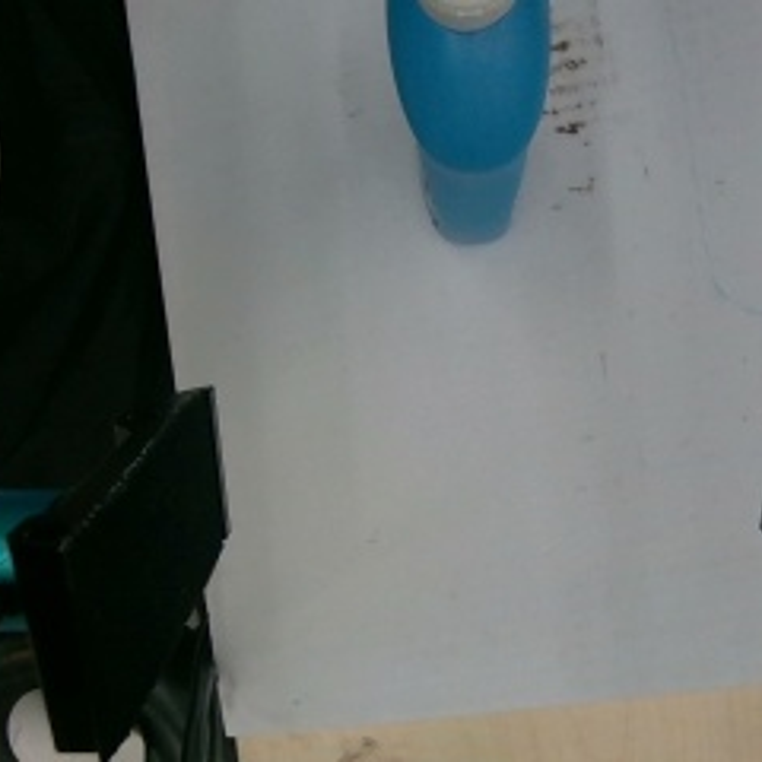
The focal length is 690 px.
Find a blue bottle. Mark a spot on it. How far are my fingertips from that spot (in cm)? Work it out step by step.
Where the fingertips would meet: pixel (476, 420), depth ≈ 11.2 cm
Blue bottle: pixel (465, 42), depth ≈ 20.5 cm
Forward = object depth - fingertip depth = 20.5 - 11.2 = 9.3 cm
Right of the fingertips ≈ 0.4 cm
Down from the fingertips ≈ -10.7 cm
Distance = sqrt(forward^2 + right^2 + down^2) = sqrt(9.3^2 + 0.4^2 + (-10.7)^2) = 14.2 cm
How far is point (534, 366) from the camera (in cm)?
37.7
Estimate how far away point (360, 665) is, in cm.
38.2
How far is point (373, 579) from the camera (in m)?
0.38
